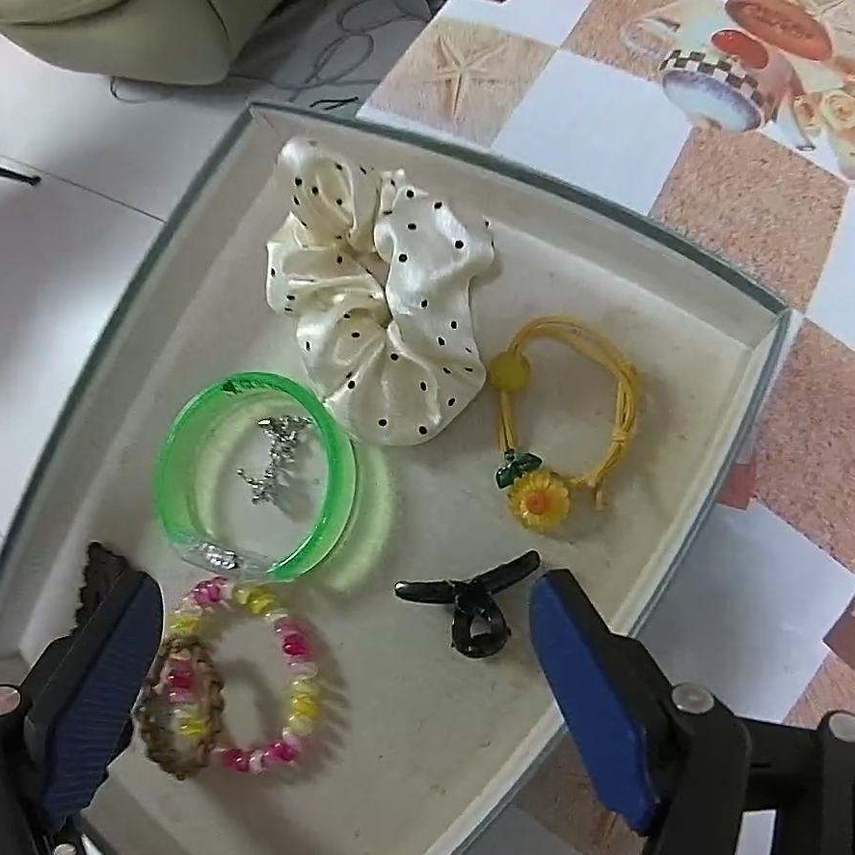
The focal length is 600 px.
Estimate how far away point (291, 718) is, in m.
0.186
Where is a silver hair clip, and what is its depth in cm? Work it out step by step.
Location: (281, 432)
Opposite edges: (252, 501), (287, 415)
Apparent size = sqrt((287 - 252)^2 + (501 - 415)^2) = 93 px
Physical size: about 3.3 cm
Depth = focal length * physical size / apparent size = 600 * 3.3 / 93 = 21.3 cm
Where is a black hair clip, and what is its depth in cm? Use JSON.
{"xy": [480, 632], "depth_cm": 16.4}
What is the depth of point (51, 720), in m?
0.067
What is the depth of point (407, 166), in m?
0.198
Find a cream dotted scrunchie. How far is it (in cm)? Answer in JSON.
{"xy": [410, 262], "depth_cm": 16.4}
